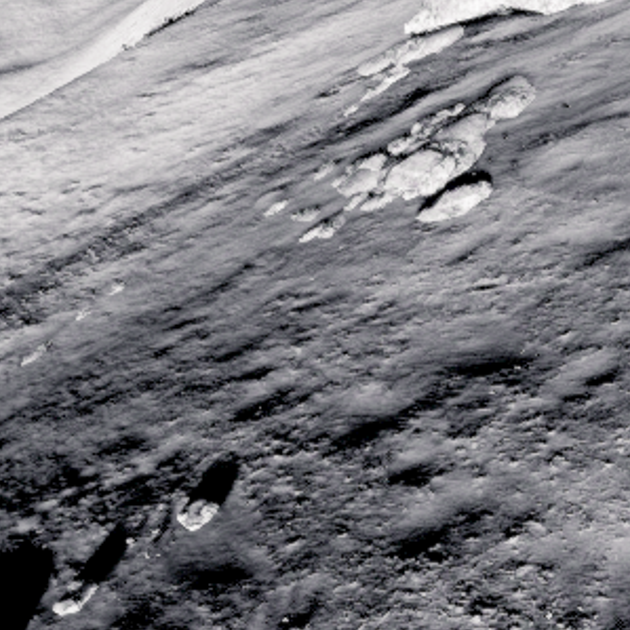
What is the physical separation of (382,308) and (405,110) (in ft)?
36.1

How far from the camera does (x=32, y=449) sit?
40.0 ft

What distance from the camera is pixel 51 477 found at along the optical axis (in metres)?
10.8

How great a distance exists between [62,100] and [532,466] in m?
44.6

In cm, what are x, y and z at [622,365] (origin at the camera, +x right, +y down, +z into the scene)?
(341, 59, 731)

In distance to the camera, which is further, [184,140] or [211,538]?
[184,140]

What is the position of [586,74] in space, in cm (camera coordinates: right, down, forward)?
(611, -522, 1583)

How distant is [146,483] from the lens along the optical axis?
9.36 meters

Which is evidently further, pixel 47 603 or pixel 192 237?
pixel 192 237

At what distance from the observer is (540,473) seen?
6.43m

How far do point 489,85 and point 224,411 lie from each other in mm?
12377

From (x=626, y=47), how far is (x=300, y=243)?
8.75 metres

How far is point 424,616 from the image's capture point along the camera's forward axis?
545 centimetres

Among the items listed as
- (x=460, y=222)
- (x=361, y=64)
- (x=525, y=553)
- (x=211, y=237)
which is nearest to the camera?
(x=525, y=553)

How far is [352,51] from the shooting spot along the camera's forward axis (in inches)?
1170

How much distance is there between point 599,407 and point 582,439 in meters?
0.49

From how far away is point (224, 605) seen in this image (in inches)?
259

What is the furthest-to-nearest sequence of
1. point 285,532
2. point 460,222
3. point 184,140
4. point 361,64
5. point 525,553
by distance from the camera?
point 184,140 > point 361,64 > point 460,222 > point 285,532 > point 525,553

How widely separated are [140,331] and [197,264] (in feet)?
9.98

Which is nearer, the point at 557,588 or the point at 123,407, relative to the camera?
the point at 557,588

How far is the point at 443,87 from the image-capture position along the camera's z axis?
20219 mm

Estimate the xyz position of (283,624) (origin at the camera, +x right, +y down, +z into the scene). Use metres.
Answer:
(-0.30, 2.94, 6.02)

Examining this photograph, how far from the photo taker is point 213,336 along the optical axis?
510 inches
